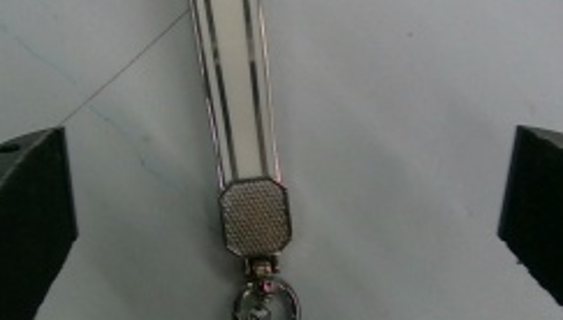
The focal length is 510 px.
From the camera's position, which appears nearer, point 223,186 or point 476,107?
point 223,186

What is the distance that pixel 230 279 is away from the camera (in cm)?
12.4

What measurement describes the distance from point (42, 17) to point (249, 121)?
0.062 meters

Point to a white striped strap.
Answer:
(230, 86)

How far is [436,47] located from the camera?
0.456 feet

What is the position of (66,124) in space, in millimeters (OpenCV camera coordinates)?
(-55, -9, 123)

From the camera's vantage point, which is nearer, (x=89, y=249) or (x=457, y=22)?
(x=89, y=249)

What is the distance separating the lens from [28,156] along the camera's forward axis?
3.07 inches

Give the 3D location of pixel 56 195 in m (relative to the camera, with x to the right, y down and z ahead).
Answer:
(-0.041, 0.007, 0.088)

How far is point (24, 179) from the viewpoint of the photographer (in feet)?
0.248

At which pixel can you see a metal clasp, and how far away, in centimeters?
(253, 216), 11.8 centimeters

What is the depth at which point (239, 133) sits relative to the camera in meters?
0.120

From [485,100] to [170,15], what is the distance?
3.42 inches

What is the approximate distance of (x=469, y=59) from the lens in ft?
0.459

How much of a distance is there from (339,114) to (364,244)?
3.3 cm

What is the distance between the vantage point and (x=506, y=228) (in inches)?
3.96

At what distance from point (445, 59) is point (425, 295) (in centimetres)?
6.2

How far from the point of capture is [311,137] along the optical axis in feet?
0.430
